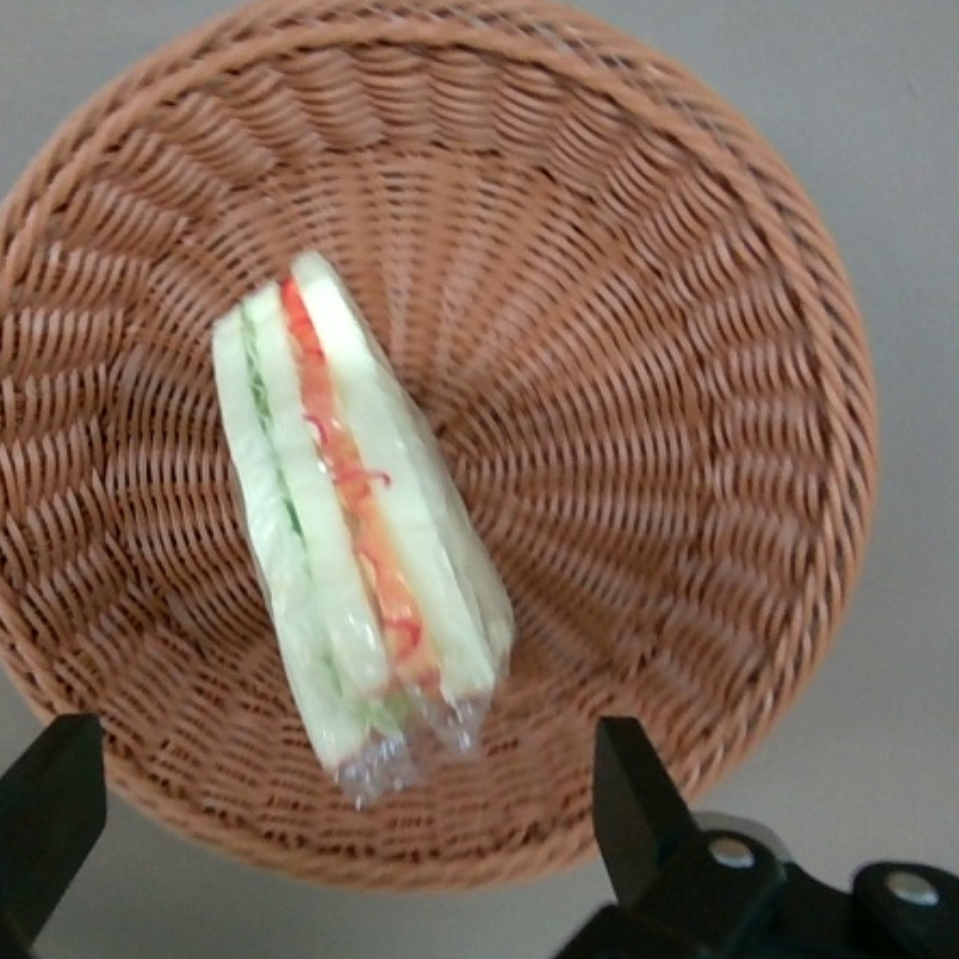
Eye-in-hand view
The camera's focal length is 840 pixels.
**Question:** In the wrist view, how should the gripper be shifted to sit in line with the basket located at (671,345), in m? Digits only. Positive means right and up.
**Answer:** [0.101, 0.070]

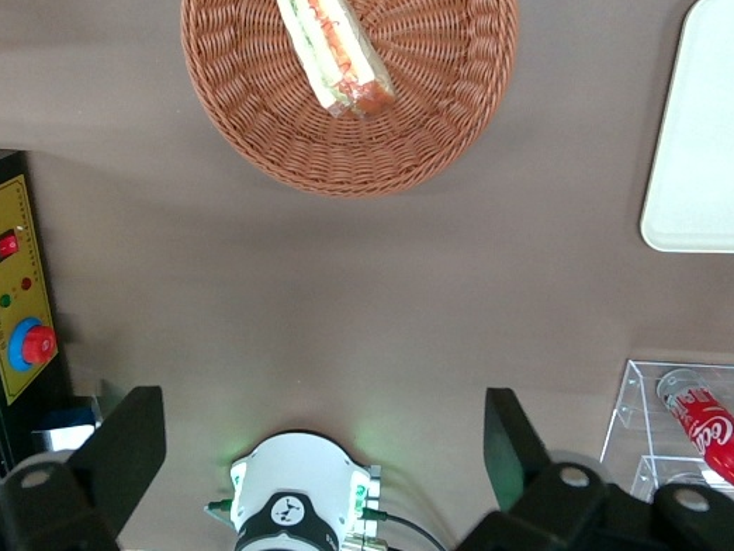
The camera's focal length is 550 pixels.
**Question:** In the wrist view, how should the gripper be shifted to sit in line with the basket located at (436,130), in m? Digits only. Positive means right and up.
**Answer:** [0.079, 0.078]

